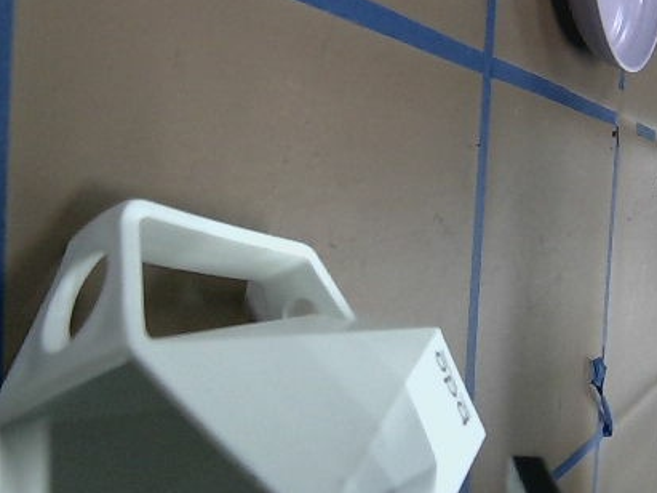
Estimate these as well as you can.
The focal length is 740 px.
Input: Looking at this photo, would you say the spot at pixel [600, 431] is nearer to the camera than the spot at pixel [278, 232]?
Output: No
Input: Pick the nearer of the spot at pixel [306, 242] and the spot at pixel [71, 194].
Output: Looks like the spot at pixel [71, 194].
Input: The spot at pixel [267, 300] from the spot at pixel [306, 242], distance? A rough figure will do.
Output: About 0.03 meters apart.
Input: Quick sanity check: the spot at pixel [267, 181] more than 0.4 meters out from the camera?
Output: No
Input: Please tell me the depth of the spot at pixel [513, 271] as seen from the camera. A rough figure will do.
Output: I'd estimate 0.39 meters.
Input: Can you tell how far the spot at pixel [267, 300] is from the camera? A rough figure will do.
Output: The camera is 0.22 meters from the spot at pixel [267, 300].
